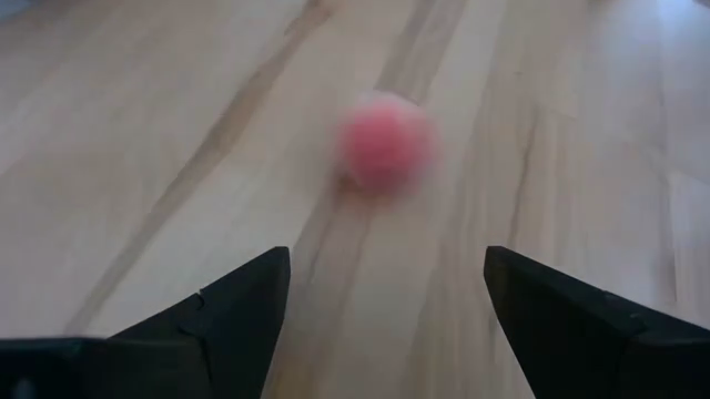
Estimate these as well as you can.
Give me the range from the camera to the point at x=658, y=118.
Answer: 18.7cm
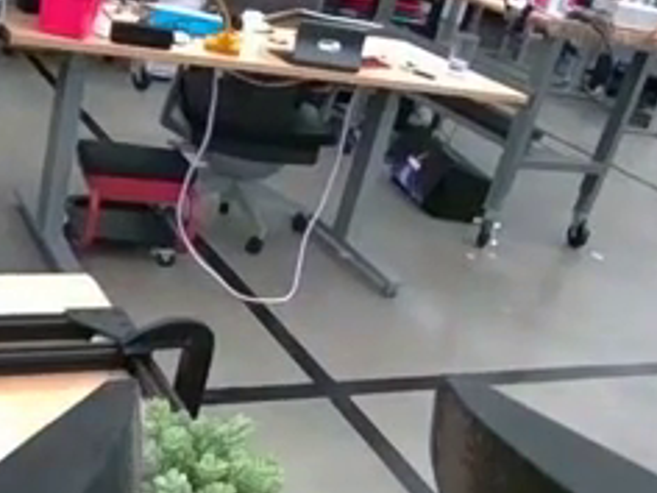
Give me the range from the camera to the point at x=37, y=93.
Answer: 415.0cm
